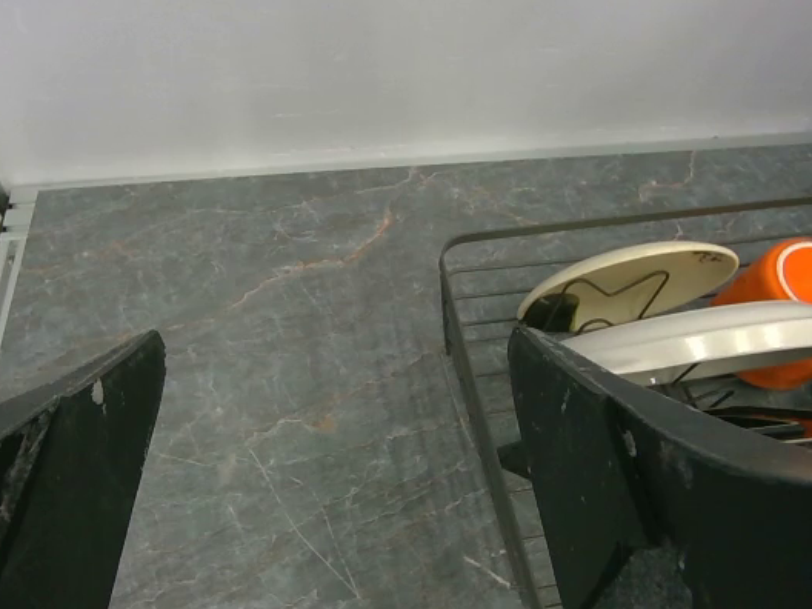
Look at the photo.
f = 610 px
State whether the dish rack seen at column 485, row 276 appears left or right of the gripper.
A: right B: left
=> A
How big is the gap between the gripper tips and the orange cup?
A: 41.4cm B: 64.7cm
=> A
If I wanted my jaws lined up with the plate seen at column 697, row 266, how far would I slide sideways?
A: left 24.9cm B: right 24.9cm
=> B
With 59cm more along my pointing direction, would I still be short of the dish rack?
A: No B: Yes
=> A
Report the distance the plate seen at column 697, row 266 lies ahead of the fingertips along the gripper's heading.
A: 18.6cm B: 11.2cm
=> A
